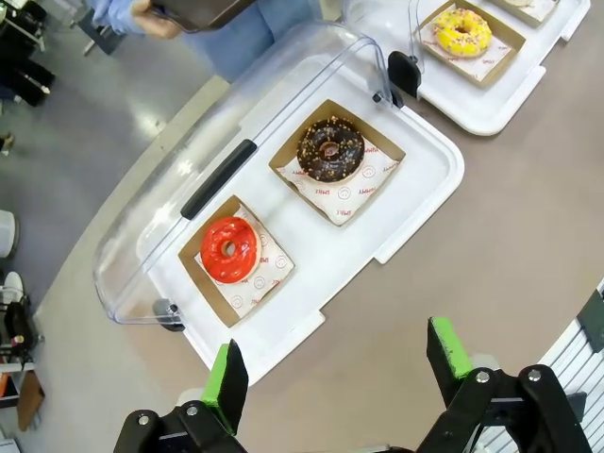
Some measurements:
Estimate how far from the lens the paper liners at x=343, y=192 is. Report lengths in cm. Just the number.
46.3
Please report the distance between the lens and the surface at x=507, y=187. Report lengths in cm. Just the number.
40.1
Which has the larger distance to the camera, the surface at x=575, y=195 or the surface at x=145, y=422?
surface at x=575, y=195
Find the depth of the surface at x=71, y=300. Report lengths in cm. Just the number.
180.8
If I drew a straight line from the surface at x=71, y=300 to the paper liners at x=343, y=192, how long would it be? Report lengths in cm. Just the number.
209.2
From the camera's point of view, is the surface at x=381, y=329 more than 20 cm away? True or false?
true
How much distance separates the camera from the surface at x=14, y=147? Report lengths in cm. Just the number.
246.4
Please report the distance between the lens and the surface at x=87, y=217. Report lengths in cm. Just the number.
185.4
